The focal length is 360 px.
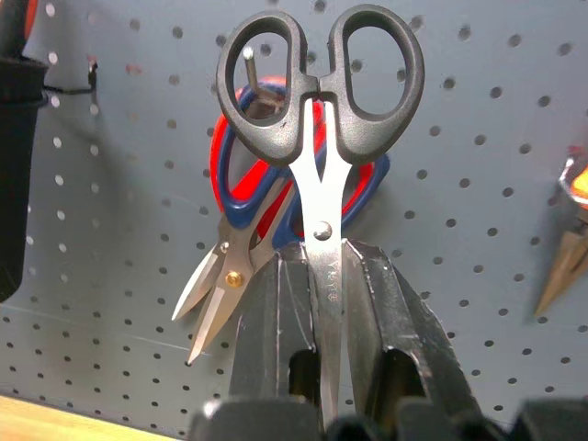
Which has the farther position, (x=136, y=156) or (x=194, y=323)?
(x=194, y=323)

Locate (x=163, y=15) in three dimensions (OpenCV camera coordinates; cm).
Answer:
(-6.9, -11.0, 19.0)

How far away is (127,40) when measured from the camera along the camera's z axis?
0.646ft

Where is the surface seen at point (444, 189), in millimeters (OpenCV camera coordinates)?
(84, -18, 202)

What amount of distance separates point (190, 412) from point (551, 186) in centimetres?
29.4

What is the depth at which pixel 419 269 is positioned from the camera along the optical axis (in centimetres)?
22.0

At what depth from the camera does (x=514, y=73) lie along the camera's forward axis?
0.179 meters

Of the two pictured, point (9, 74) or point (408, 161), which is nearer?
point (9, 74)

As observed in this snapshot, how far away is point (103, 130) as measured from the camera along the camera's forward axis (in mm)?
215

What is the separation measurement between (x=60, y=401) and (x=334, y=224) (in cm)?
32.8

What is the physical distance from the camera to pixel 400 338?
6.5cm

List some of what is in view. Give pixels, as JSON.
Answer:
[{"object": "black-handled scissors", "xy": [321, 110]}]

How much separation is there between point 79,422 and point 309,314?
32.5 centimetres

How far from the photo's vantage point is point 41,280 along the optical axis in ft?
0.859

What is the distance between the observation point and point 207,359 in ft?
0.868

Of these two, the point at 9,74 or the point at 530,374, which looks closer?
the point at 9,74

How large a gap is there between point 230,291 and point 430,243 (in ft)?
0.399

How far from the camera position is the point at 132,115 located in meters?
0.209
